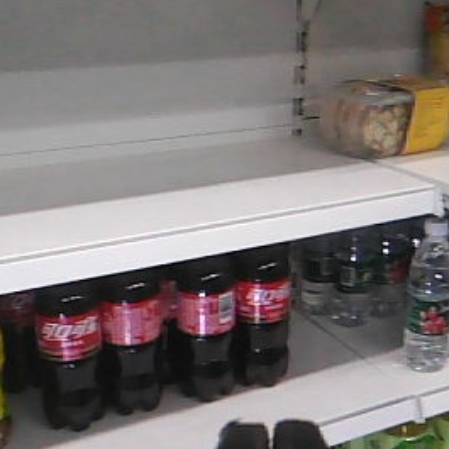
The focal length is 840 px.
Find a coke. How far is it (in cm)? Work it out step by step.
Position in the image: (68, 309)
Edge pixels: (40, 357), (97, 356)
Size in the image = √((97 − 40)² + (357 − 356)²) = 57 px
True size ≈ 6.8 cm
Distance from the camera = focal length × true size / size in the image = 840 × 6.8 / 57 = 100.2 cm
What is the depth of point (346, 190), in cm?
102.3
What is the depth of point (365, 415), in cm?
111.1
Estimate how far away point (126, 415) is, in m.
1.09
